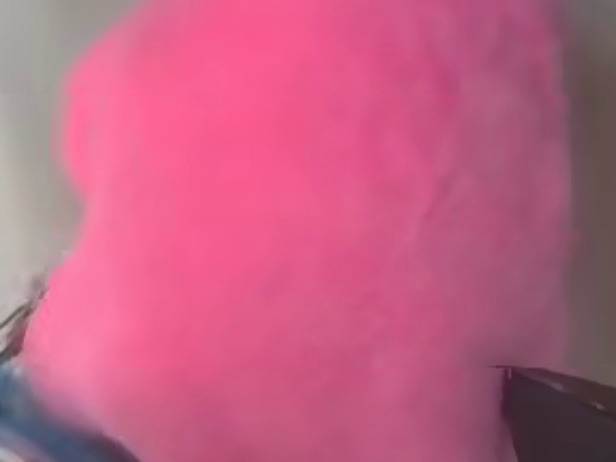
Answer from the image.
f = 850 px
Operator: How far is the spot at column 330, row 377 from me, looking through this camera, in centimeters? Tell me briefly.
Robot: The distance between the lens and the spot at column 330, row 377 is 9.4 centimeters.
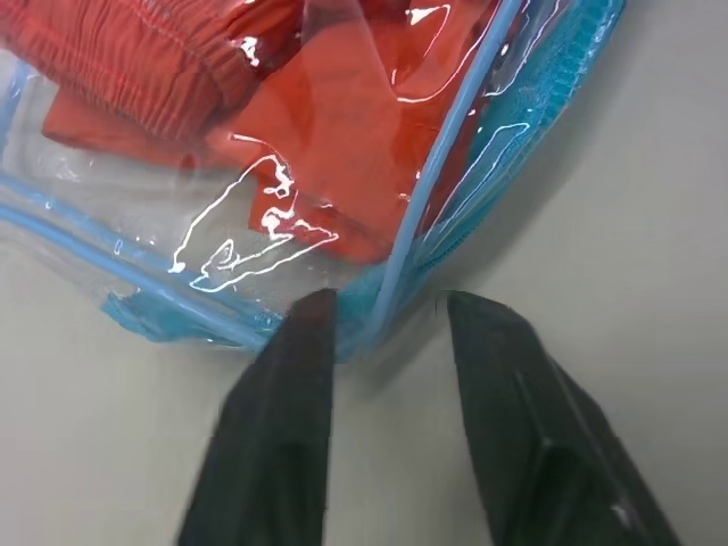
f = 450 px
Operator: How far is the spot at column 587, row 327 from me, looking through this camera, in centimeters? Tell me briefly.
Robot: The distance between the lens and the spot at column 587, row 327 is 9.7 centimeters.
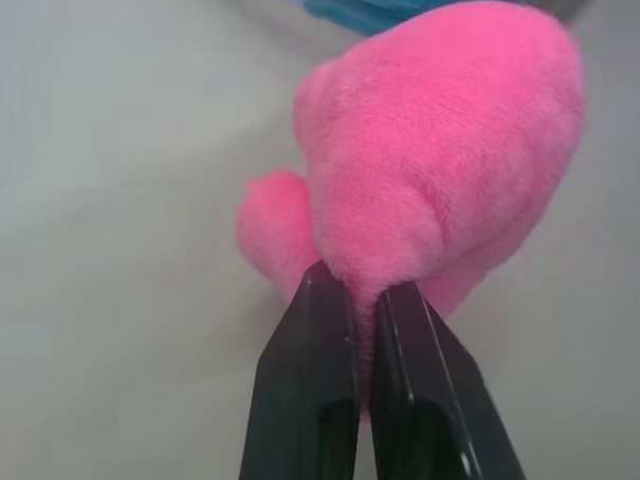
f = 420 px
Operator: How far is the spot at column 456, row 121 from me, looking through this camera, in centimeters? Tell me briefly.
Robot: The distance between the lens and the spot at column 456, row 121 is 8.1 centimeters.
